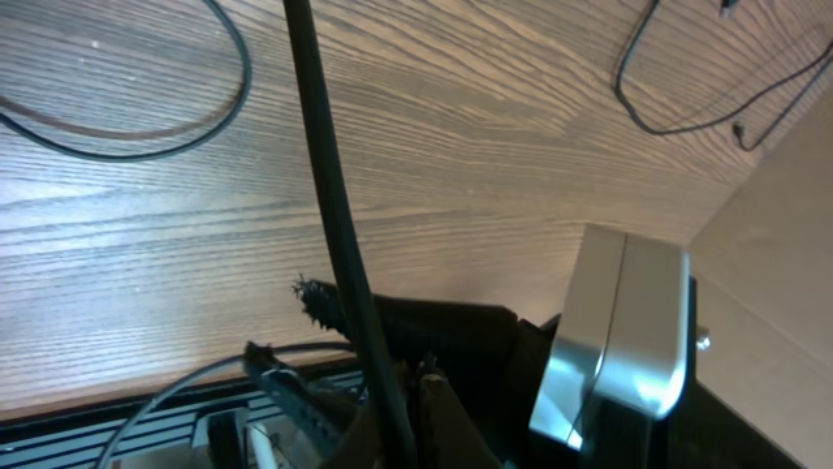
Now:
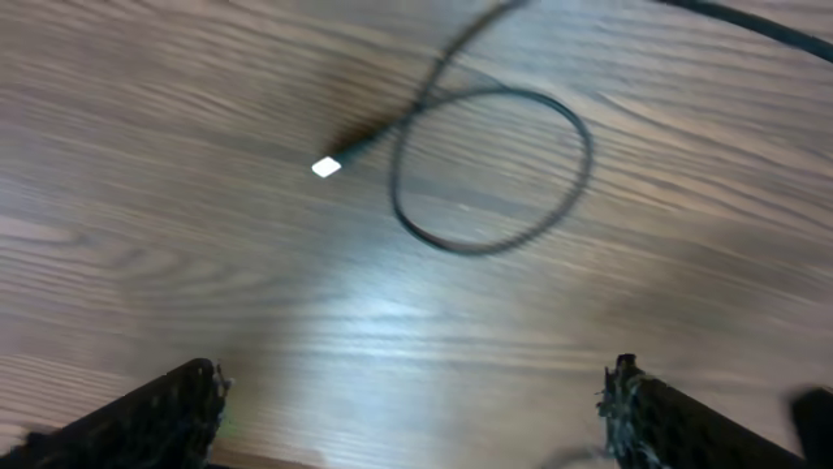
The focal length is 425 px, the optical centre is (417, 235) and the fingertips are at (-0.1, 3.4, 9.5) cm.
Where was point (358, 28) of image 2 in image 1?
out of view
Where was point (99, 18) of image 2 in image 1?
out of view
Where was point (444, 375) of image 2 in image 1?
[139, 259]
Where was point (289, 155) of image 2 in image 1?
out of view
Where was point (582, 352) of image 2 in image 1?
[290, 209]
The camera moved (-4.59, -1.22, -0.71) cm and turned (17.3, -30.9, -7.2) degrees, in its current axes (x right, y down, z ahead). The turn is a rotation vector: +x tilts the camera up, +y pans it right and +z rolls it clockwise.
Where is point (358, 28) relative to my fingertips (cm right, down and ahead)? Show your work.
Same point in image 1: out of view, so can't triangulate
Depth ≈ 22.3 cm
Right of the camera = (x - centre x) · depth / focal length = (358 - 417) · 22.3 / 425 = -3.1 cm
Down from the camera = (y - centre y) · depth / focal length = (28 - 235) · 22.3 / 425 = -10.9 cm
Offset = (right, down, depth) - fingertips = (-3.1, -10.9, 22.3) - (-0.1, 3.4, 9.5) = (-3.0, -14.3, 12.8) cm
Between the fingers? no
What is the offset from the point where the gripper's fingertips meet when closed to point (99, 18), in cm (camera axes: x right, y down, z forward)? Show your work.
Same point in image 1: out of view, so can't triangulate
Depth ≈ 22.5 cm
Right of the camera ≈ -17.1 cm
Down from the camera ≈ -11.6 cm
Offset = (right, down, depth) - fingertips = (-17.1, -11.6, 22.5) - (-0.1, 3.4, 9.5) = (-17.0, -15.0, 13.0) cm
Between the fingers? no
